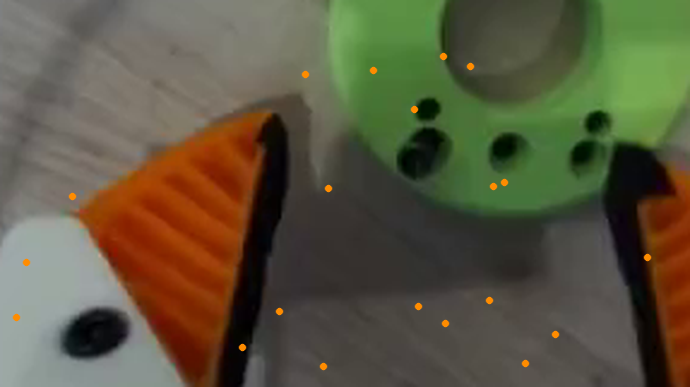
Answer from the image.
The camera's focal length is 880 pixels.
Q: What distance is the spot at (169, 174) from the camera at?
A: 0.188 m.
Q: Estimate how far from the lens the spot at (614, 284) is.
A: 0.228 m.
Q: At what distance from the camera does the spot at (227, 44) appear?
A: 0.218 m.
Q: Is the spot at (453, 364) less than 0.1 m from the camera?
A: No.
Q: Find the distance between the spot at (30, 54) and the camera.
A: 0.221 m.
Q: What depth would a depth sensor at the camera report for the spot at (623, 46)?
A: 0.196 m.
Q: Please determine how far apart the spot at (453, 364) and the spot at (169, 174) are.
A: 0.093 m.
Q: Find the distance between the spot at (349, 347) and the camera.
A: 0.234 m.
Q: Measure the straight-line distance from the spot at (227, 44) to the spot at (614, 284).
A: 0.117 m.
